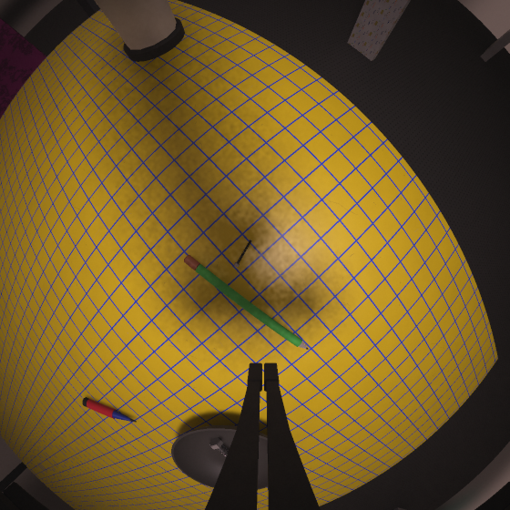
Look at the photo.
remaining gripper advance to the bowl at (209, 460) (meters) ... 0.102
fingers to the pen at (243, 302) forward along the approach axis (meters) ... 0.093
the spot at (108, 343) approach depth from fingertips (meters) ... 0.103
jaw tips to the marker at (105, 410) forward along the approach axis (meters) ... 0.093
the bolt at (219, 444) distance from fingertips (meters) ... 0.196
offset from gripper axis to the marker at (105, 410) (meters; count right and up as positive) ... -0.212, -0.152
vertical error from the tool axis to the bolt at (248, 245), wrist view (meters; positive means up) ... 0.069
